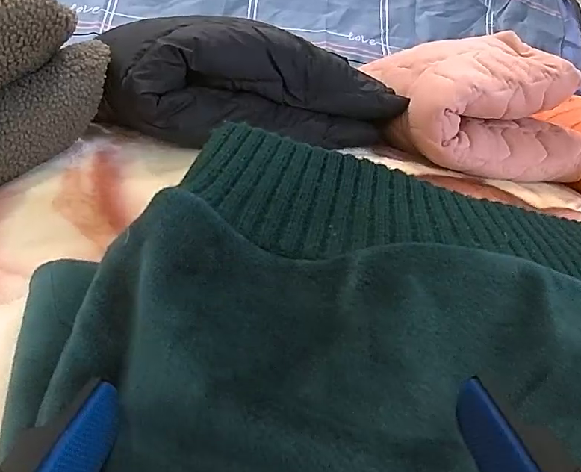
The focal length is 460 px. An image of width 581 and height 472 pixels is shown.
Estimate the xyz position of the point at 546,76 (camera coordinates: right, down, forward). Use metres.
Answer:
(0.249, -0.160, 0.387)

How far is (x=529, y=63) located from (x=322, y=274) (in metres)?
0.375

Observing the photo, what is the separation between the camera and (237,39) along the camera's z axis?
313mm

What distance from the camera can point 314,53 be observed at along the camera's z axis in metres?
0.355

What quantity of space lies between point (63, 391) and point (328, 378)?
0.075 m

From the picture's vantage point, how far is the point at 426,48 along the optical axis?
442 mm

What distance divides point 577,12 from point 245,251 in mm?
1513

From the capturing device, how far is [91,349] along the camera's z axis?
4.87 inches

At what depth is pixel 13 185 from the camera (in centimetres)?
26.3

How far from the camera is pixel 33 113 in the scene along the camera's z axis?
258 millimetres

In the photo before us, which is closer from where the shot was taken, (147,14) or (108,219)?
(108,219)

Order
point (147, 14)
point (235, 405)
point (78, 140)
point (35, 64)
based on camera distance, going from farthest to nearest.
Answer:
point (147, 14) → point (78, 140) → point (35, 64) → point (235, 405)

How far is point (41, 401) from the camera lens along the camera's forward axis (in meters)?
0.113

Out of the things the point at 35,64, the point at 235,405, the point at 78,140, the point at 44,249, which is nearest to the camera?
the point at 235,405

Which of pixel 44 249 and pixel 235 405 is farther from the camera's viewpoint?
pixel 44 249

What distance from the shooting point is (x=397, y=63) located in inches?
17.53

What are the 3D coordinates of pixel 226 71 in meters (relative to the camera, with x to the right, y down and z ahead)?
(-0.045, -0.117, 0.312)

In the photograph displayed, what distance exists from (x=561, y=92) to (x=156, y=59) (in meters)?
0.378

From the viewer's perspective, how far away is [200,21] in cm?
32.1

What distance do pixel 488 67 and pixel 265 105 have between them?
0.718ft

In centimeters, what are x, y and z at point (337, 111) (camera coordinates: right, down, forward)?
(3.9, -10.2, 37.1)

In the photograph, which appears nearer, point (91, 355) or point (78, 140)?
point (91, 355)

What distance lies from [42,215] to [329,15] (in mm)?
920
